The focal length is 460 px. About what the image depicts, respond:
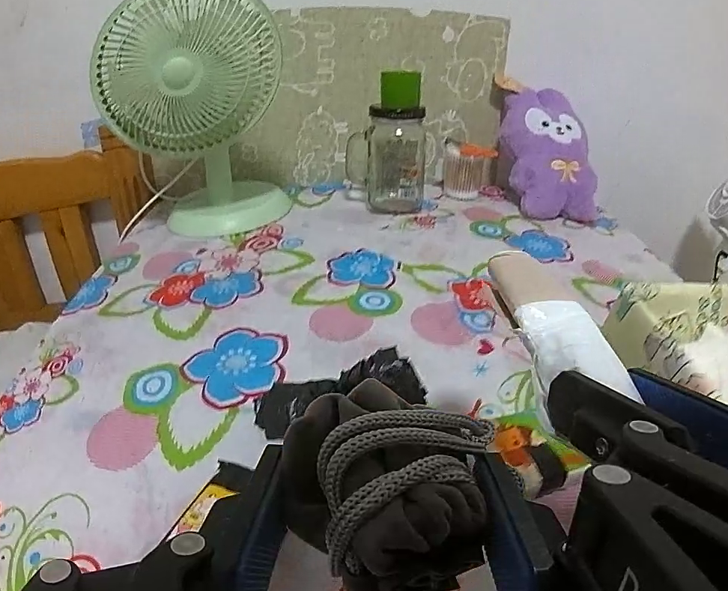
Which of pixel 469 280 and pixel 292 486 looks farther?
pixel 469 280

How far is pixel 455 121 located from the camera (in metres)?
0.685

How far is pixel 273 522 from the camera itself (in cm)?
9.1

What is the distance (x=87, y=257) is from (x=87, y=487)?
1.982 ft

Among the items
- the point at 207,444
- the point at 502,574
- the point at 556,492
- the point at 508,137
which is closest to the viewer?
the point at 502,574

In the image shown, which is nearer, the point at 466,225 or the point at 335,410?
the point at 335,410

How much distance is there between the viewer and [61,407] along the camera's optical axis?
0.974 feet

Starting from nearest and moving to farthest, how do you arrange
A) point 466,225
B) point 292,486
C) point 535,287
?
point 292,486 < point 535,287 < point 466,225

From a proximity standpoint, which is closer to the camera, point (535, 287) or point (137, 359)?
point (535, 287)

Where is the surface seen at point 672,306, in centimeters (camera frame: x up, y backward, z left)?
(-0.3, -25.2, -19.9)

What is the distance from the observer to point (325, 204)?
0.648m

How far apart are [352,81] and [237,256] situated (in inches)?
13.31

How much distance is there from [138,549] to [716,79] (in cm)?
106.4

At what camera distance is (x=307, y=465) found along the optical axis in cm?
10.5

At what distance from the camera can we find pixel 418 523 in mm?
87

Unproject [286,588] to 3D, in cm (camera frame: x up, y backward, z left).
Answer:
(-14.3, -19.3, 4.0)

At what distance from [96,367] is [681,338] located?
452mm

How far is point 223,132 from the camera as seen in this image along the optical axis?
483mm

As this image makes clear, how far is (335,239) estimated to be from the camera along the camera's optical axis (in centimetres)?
53.8

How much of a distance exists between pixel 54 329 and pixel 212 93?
11.43 inches

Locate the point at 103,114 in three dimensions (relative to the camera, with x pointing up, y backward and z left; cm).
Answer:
(21.4, -44.2, 29.8)

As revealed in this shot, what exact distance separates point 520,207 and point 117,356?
0.540m

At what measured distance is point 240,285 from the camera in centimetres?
45.0
